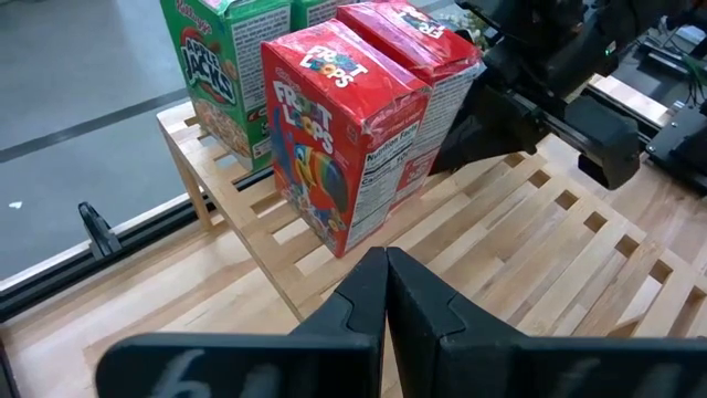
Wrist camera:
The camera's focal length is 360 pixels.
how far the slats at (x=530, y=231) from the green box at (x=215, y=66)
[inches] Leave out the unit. 9.7
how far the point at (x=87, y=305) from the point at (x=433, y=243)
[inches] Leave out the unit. 13.7
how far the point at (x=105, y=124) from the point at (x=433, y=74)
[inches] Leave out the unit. 72.0
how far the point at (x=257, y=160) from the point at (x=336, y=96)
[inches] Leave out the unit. 5.1
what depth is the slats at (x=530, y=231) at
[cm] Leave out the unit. 27.1
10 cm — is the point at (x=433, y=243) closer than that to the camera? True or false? False.
